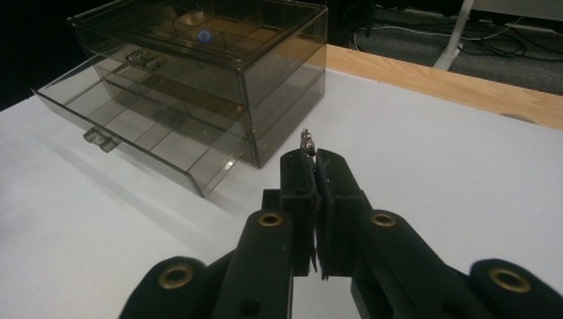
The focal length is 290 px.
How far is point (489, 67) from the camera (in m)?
1.383
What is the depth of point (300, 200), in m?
0.078
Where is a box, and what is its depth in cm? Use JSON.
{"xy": [195, 87], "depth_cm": 24.7}
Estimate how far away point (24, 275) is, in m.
0.222
